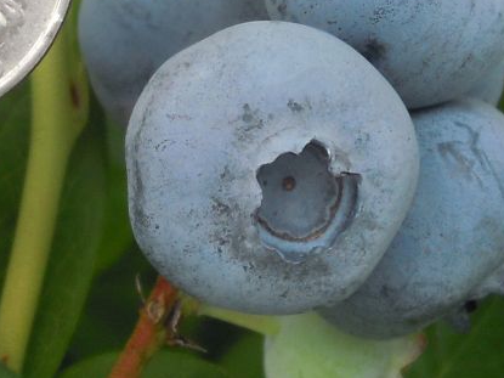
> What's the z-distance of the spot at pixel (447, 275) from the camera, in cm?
~10.6 cm
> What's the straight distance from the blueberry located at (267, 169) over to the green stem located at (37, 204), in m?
~0.028 m
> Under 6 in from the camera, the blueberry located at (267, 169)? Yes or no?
Yes
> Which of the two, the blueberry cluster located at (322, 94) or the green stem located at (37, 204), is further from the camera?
The green stem
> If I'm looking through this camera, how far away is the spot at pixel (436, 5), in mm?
~103 mm
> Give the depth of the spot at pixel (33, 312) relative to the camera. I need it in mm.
~126 mm
